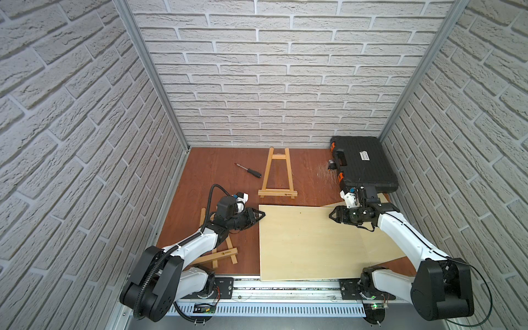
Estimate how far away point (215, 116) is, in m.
1.105
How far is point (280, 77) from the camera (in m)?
0.931
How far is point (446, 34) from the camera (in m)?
0.760
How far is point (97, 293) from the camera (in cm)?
63.7
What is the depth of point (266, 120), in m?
1.127
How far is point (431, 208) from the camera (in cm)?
83.3
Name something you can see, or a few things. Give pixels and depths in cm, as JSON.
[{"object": "black screwdriver", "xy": [256, 174], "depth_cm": 109.0}, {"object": "small black orange tool", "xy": [332, 165], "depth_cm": 113.1}]
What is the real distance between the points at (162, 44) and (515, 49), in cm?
117.3
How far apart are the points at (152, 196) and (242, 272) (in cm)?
54.0
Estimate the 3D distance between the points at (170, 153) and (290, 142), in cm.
69.5
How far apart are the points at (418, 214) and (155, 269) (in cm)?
104.1
